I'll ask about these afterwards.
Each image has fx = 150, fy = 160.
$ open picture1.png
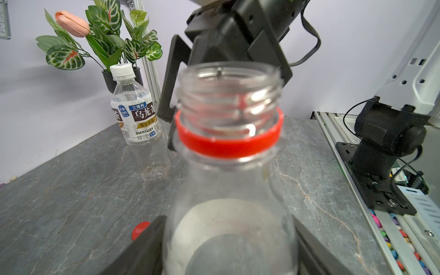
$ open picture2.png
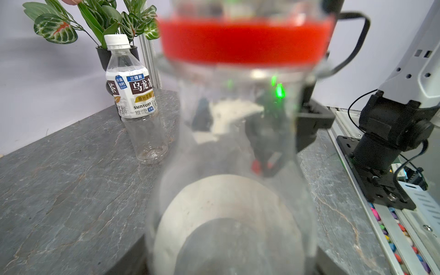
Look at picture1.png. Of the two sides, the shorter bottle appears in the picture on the left.
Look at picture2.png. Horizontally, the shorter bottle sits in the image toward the left.
